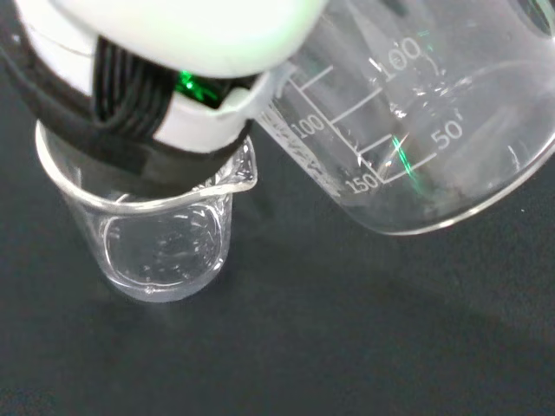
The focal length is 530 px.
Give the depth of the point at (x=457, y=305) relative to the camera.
around 10.8 inches
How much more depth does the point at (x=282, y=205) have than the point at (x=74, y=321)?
around 1.6 inches
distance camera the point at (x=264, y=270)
around 10.7 inches
